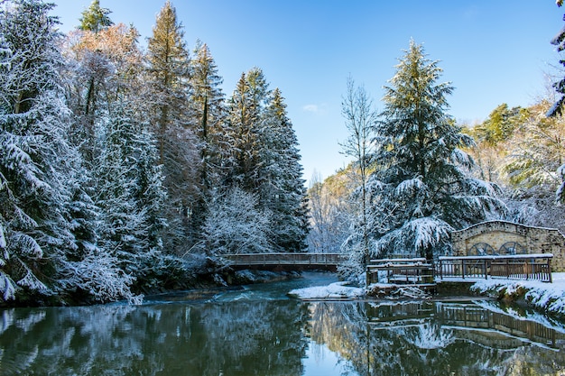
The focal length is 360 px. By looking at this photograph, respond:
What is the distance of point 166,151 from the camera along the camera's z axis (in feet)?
74.7

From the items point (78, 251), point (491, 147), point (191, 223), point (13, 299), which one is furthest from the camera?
point (491, 147)

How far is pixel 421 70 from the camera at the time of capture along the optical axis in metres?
20.2

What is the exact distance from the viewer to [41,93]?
42.3 ft

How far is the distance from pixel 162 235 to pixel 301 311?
1138 cm

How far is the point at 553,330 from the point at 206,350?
761 centimetres

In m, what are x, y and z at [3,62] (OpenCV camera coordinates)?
(-8.96, -4.02, 11.70)

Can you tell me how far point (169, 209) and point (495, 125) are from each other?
43660 millimetres

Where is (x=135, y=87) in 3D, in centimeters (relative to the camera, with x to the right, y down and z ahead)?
(-871, -600, 2166)

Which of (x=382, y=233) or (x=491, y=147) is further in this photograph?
(x=491, y=147)

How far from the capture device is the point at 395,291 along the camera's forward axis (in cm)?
1473

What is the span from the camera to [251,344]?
24.0ft

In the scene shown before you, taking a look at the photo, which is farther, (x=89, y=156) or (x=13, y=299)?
(x=89, y=156)

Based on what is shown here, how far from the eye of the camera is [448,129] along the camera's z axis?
1933cm

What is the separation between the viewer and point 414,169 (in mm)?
20188

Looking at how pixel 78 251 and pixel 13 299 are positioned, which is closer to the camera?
pixel 13 299

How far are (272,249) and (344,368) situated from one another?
2371 cm

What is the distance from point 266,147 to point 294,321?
21754 millimetres

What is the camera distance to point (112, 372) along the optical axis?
5340 mm

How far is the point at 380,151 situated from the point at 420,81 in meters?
4.30

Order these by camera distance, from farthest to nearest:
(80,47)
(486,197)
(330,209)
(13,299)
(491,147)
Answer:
(330,209) → (491,147) → (80,47) → (486,197) → (13,299)

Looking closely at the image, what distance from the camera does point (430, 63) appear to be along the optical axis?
20.1 meters

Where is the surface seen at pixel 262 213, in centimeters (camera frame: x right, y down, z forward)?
(-158, 196, 2828)
